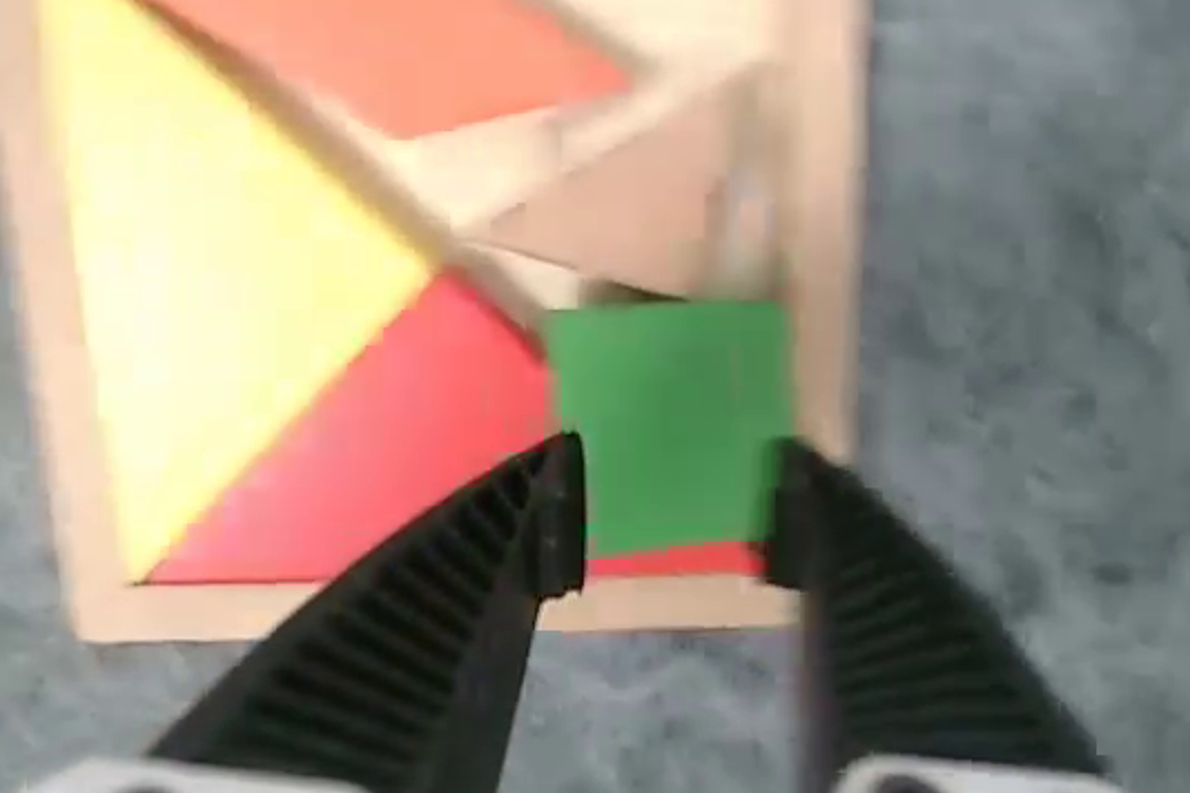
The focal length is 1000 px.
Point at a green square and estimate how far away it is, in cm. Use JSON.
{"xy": [665, 413], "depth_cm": 14.0}
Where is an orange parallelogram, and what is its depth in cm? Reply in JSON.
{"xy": [355, 12], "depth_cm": 14.2}
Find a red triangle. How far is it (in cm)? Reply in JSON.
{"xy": [355, 455], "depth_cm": 15.3}
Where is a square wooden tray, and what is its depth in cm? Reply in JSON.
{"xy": [823, 112], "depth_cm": 15.1}
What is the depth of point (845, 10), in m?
0.15
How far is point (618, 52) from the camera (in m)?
0.15
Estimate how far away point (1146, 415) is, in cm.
16.6
